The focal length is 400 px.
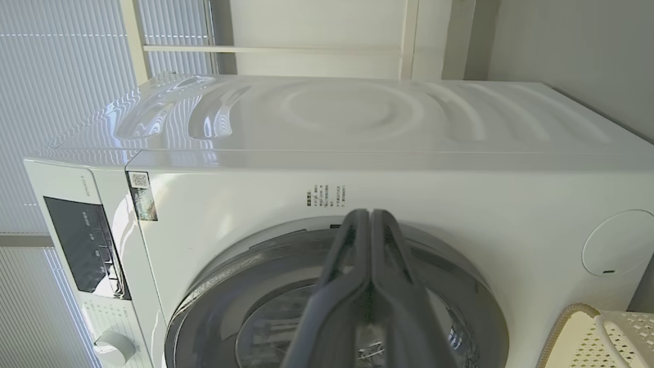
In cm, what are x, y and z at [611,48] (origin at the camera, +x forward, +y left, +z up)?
(58.9, -45.3, 21.5)

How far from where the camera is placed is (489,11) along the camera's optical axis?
94.6 cm

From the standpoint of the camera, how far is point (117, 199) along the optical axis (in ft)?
1.552

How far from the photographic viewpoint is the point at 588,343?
548 millimetres

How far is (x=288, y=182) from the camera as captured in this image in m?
0.450

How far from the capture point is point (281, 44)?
1072mm

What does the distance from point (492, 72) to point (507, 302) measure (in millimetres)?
678

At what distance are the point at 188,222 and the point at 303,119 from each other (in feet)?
0.649

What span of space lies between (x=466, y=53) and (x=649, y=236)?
2.072 ft

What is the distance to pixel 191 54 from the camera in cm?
109.1

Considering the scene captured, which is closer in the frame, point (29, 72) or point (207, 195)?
point (207, 195)

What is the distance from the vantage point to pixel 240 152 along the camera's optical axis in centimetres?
47.6

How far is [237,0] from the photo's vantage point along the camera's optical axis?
102.2 centimetres

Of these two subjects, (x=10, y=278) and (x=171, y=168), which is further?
(x=10, y=278)

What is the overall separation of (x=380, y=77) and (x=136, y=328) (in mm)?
828

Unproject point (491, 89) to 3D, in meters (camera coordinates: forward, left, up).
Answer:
(0.666, -0.284, 0.163)

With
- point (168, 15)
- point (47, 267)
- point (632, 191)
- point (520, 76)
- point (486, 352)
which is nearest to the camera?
point (632, 191)

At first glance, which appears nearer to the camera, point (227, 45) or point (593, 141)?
point (593, 141)

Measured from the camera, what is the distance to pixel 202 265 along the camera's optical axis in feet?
1.680

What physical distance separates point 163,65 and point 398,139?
2.806 feet

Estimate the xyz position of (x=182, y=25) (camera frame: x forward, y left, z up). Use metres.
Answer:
(1.057, 0.382, 0.419)

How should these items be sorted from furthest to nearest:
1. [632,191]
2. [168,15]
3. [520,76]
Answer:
[168,15]
[520,76]
[632,191]

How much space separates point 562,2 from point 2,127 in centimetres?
157.0
